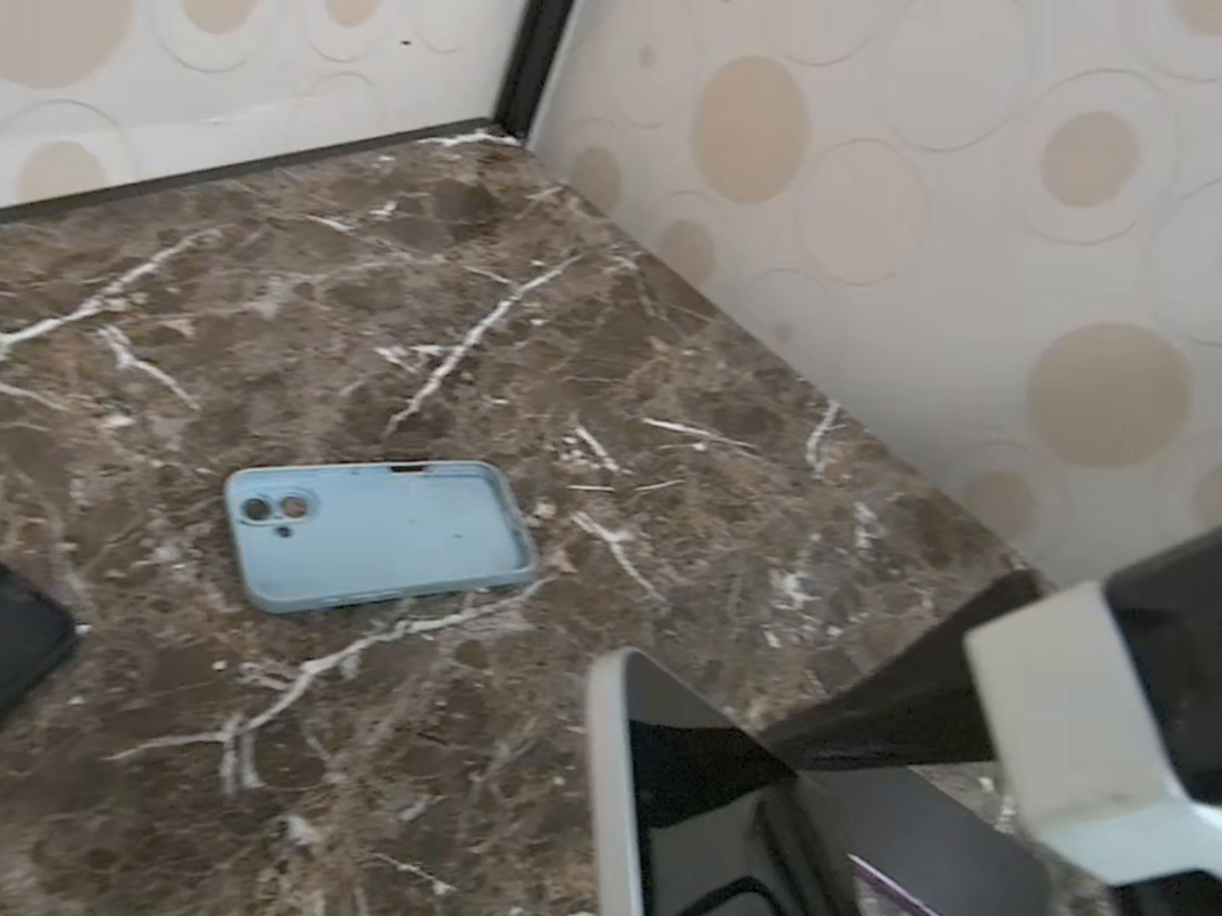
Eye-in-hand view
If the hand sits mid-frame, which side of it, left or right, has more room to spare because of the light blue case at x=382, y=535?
right
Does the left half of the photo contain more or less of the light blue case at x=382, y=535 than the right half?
more
